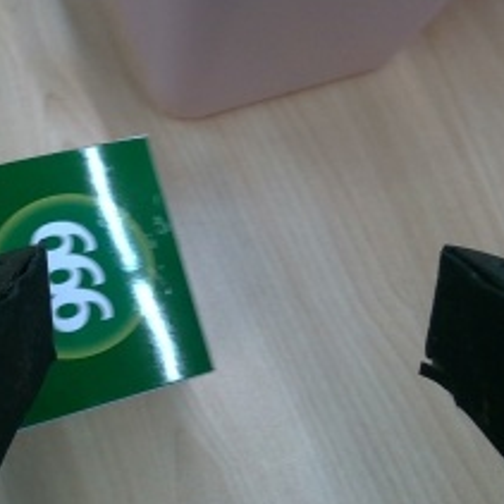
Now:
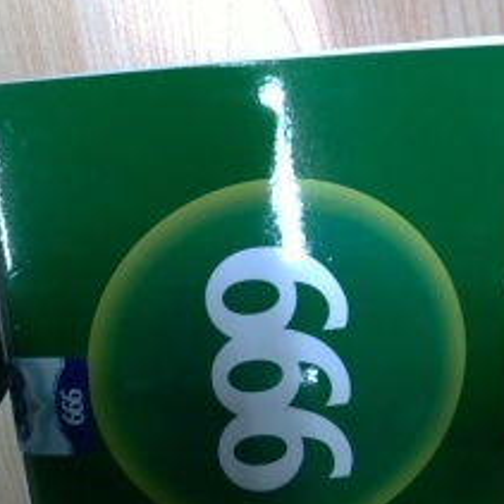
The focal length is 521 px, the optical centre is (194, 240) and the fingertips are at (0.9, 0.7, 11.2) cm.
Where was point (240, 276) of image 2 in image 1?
[44, 235]
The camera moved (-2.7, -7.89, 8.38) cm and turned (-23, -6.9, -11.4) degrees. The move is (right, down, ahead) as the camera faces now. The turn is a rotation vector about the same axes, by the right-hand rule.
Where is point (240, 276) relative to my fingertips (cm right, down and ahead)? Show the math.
Same point in image 1: (44, 235)
Lens distortion: small
Corrected for the turn = (44, 235) rotated by (23, 6.9, 11.4) degrees = (125, -9)
Parallax in y = -9 - 276 = -285 px
Pixels from centre = -9 - 240 = -249 px
Depth = (focal length * move down - pixels from centre * move ahead) / parallax = (521 * (-7.89) - (-249) * 8.38) / (-285) = (-4110.69 - (-2086.62)) / (-285) = -2024.07 / (-285) = 7.1 cm
Right of the camera = (x - centre x) * depth / focal length = (240 - 194) * 7.1 / 521 = 0.6 cm
Down from the camera = (y - centre y) * depth / focal length = (276 - 240) * 7.1 / 521 = 0.5 cm
From the fingertips = (right, down, depth) - fingertips = (0.6, 0.5, 7.1) - (0.9, 0.7, 11.2) = (-0.3, -0.2, -4.1) cm
Between the fingers? maybe
